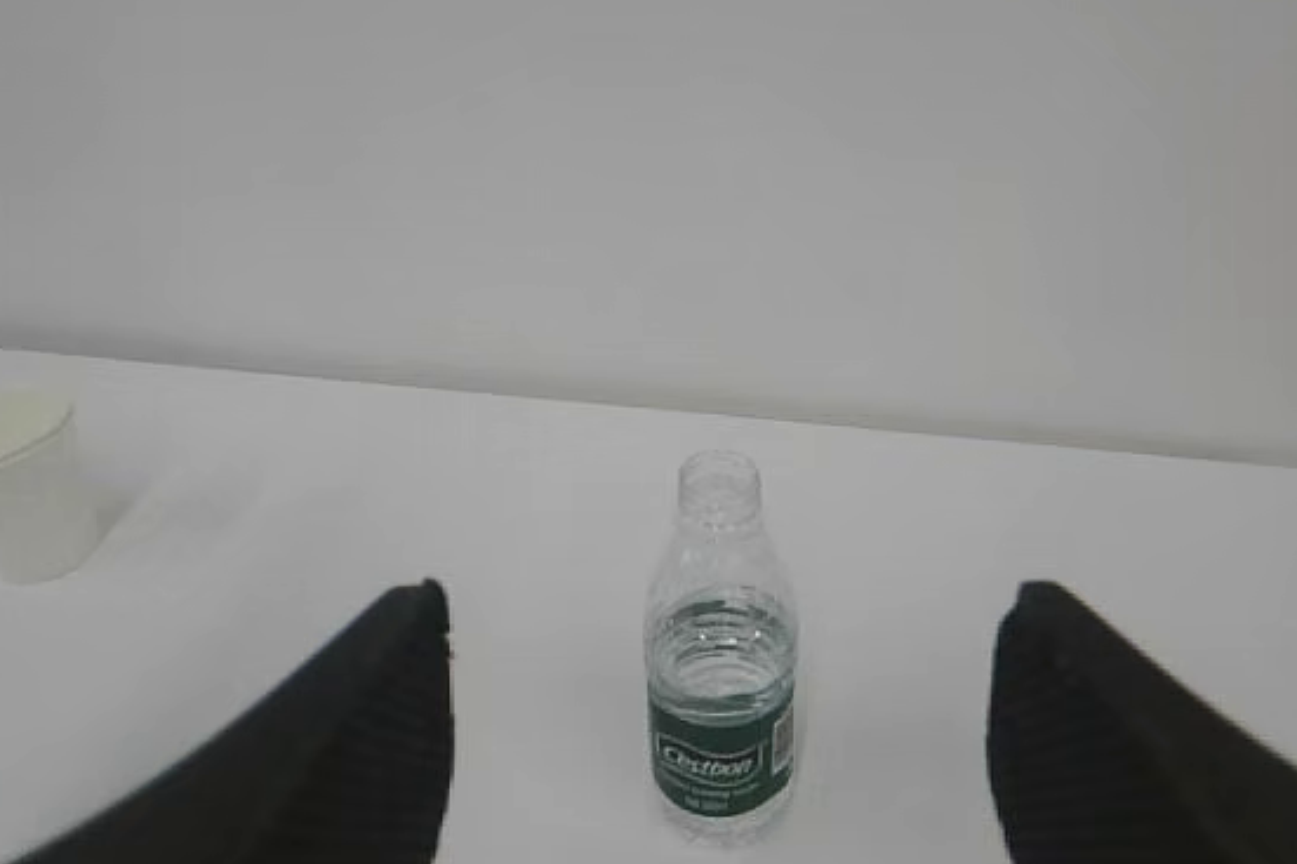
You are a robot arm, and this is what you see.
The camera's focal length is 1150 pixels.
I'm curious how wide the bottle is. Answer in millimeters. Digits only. 57
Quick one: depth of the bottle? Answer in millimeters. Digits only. 428
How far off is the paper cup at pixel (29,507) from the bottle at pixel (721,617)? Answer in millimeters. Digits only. 402
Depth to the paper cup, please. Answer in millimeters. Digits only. 605
